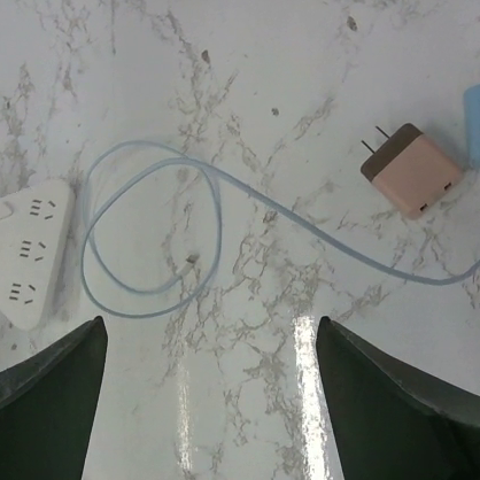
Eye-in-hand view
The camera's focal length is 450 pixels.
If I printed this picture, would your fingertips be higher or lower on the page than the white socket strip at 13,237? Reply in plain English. In the picture, the fingertips appear lower than the white socket strip at 13,237.
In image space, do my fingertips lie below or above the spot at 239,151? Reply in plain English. The fingertips appear below the spot at 239,151 in the frame.
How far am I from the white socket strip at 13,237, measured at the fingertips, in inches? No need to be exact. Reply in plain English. The gap between the jaw tips and the white socket strip at 13,237 is about 14 in.
